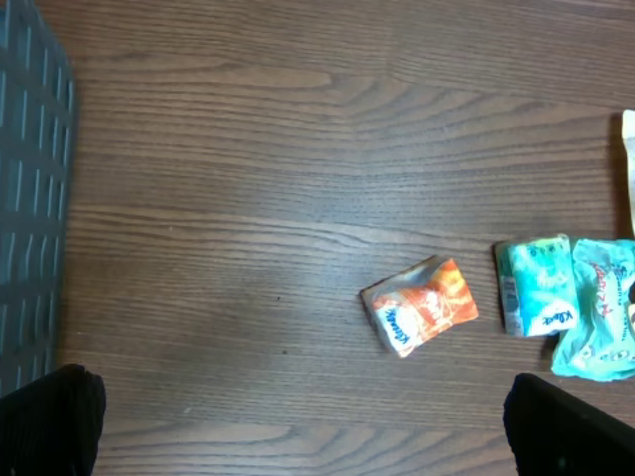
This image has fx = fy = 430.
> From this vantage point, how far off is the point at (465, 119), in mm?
366 mm
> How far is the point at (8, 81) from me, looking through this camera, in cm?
19.9 cm
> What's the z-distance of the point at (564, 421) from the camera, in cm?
7.7 cm
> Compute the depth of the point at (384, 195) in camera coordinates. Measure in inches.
13.9 in
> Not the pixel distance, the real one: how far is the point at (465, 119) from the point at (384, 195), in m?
0.096 m
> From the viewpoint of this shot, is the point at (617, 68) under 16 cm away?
Nope
